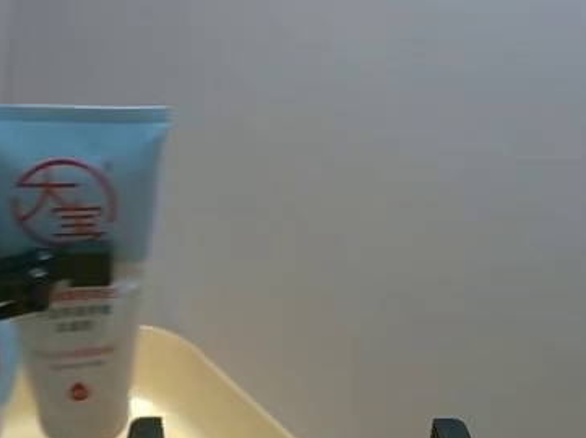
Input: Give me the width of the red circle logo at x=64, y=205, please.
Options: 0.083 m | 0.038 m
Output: 0.038 m
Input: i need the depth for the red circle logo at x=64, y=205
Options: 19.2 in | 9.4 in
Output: 9.4 in
